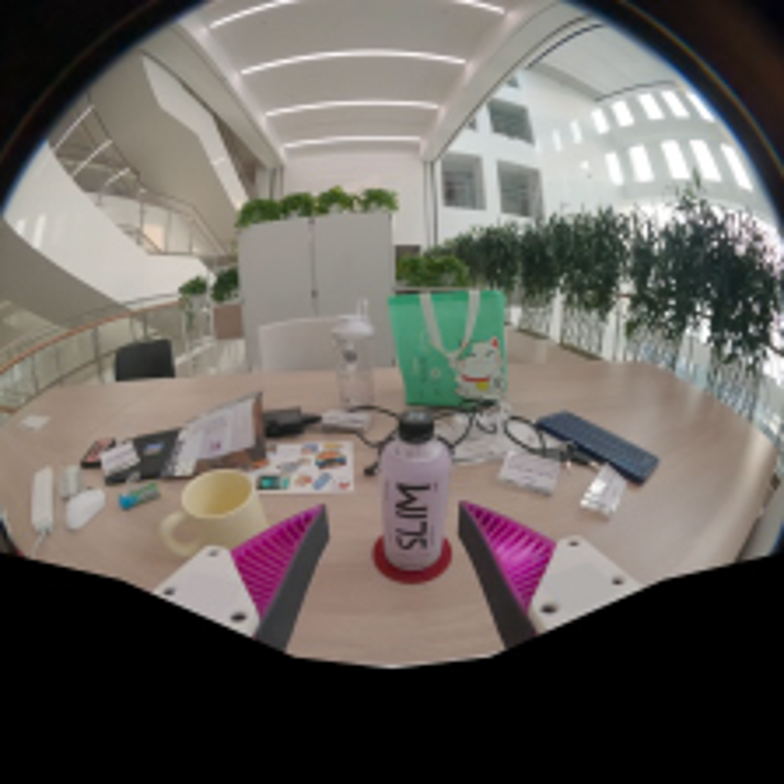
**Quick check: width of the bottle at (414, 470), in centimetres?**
I'd put it at 5.6 cm.

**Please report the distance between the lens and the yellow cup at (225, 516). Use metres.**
It's about 0.252 m away.

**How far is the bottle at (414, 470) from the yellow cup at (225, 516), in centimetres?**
It's about 19.4 cm.

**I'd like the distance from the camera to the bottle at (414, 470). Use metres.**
I'd estimate 0.250 m.

